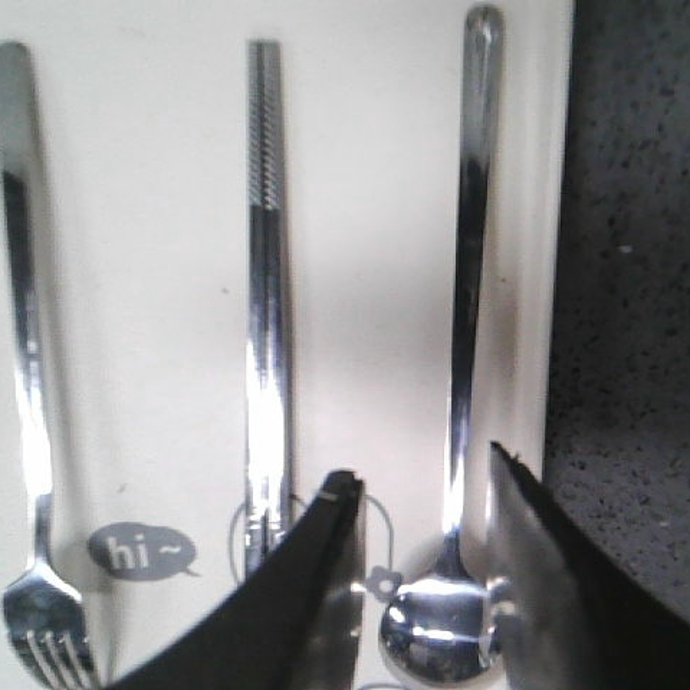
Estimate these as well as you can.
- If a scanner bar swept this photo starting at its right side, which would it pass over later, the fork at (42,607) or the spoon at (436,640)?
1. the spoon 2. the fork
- 2.
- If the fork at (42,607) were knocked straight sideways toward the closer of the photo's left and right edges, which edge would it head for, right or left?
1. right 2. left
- 2.
